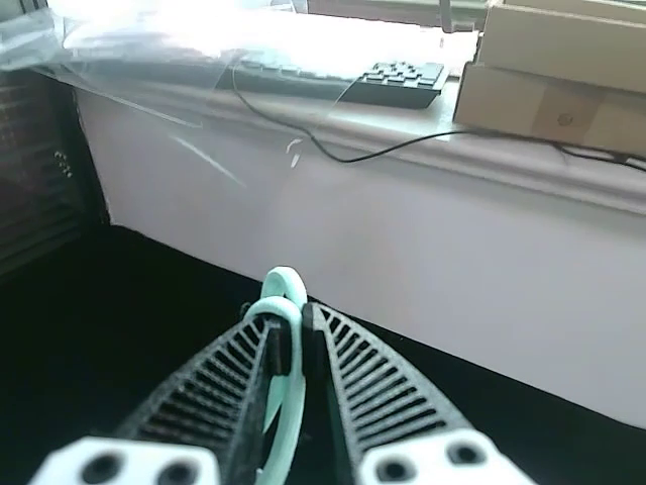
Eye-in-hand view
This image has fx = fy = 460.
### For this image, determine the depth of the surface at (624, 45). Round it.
It's about 31 centimeters away.

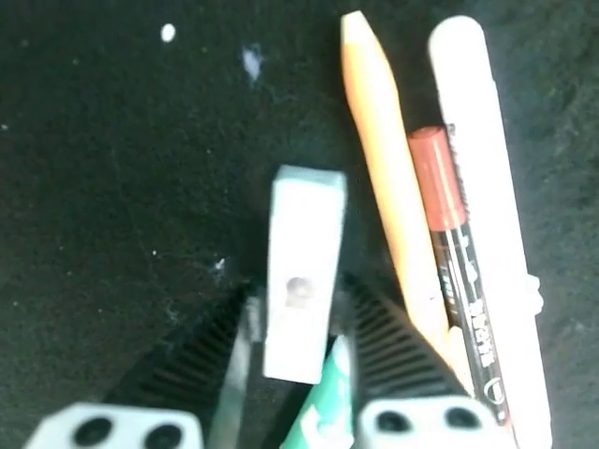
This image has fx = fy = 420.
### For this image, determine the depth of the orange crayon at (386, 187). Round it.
It's about 12 centimeters away.

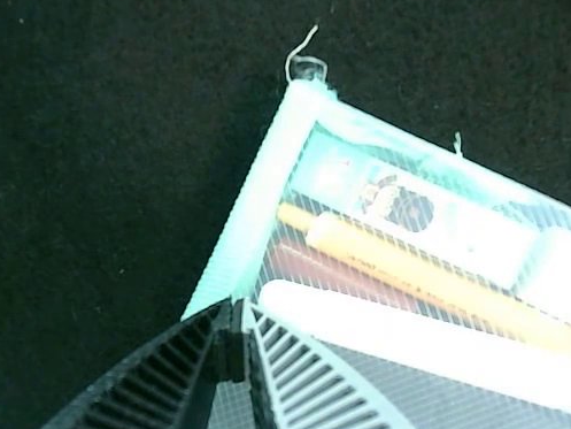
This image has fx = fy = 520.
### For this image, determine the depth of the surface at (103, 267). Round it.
It's about 17 centimeters away.

